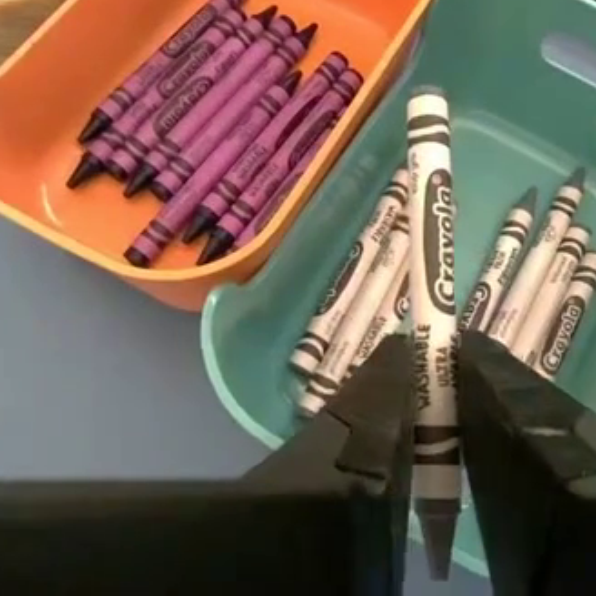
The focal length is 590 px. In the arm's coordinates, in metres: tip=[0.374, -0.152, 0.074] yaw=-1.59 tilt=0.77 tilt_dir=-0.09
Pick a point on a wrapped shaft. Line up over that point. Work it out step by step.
Wrapped shaft: at (429, 327)
Going straight down, the gripper lands at: (397, 427)
Error right in the picture ≈ -0.002 m
Error up in the picture ≈ 0.005 m
Picture right, in the arm's axes = (cos(yaw), sin(yaw)) = (cos(-1.59), sin(-1.59)) = (-0.019, -1.000)
Picture up, in the arm's axes = (-sin(yaw), cos(yaw)) = (1.000, -0.019)
Move = error right × picture right + error up × picture up = -0.002 × (-0.019, -1.000) + 0.005 × (1.000, -0.019) = (0.005, 0.002) m
Goal = tip + move = (0.374, -0.152) + (0.005, 0.002) = (0.379, -0.150) m
Length of the move = √(0.005² + 0.002²) = 0.005 m
Lined up before the move (within 0.02 m)? 0.005 < 0.02, so yes
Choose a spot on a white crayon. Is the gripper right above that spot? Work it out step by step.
White crayon: at (426, 215)
Going straight down, the gripper lands at: (397, 427)
Error right in the picture ≈ -0.002 m
Error up in the picture ≈ 0.026 m
Picture right, in the arm's axes = (cos(yaw), sin(yaw)) = (cos(-1.59), sin(-1.59)) = (-0.019, -1.000)
Picture up, in the arm's axes = (-sin(yaw), cos(yaw)) = (1.000, -0.019)
Move = error right × picture right + error up × picture up = -0.002 × (-0.019, -1.000) + 0.026 × (1.000, -0.019) = (0.026, 0.002) m
Goal = tip + move = (0.374, -0.152) + (0.026, 0.002) = (0.400, -0.150) m
Length of the move = √(0.026² + 0.002²) = 0.026 m
Lined up (within 0.02 m)? 0.026 ≥ 0.02, so no
